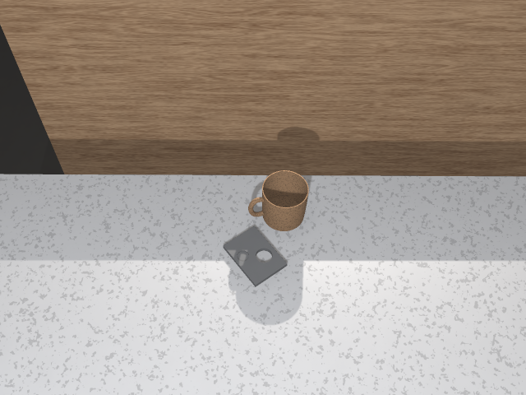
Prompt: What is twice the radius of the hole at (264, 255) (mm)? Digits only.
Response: 32

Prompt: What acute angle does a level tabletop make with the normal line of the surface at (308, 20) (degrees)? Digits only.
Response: 0

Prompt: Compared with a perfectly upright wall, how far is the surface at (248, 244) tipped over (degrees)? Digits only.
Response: 90

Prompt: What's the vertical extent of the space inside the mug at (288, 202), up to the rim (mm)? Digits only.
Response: 84

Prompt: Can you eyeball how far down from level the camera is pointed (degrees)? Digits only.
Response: 55

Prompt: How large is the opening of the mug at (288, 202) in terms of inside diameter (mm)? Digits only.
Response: 87

